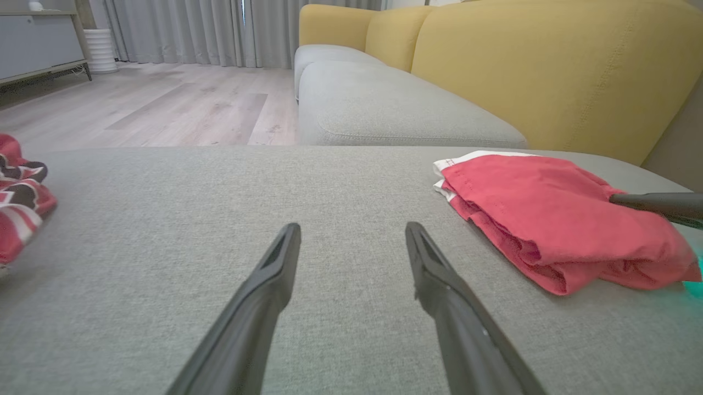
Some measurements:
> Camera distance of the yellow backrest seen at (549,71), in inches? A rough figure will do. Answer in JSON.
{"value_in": 26}
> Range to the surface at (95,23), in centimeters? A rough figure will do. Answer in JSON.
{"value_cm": 246}
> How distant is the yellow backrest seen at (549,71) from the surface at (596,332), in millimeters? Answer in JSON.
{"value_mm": 731}
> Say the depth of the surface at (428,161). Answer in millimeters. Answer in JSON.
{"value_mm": 354}
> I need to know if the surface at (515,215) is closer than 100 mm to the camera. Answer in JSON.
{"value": false}
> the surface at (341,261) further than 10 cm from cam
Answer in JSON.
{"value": true}
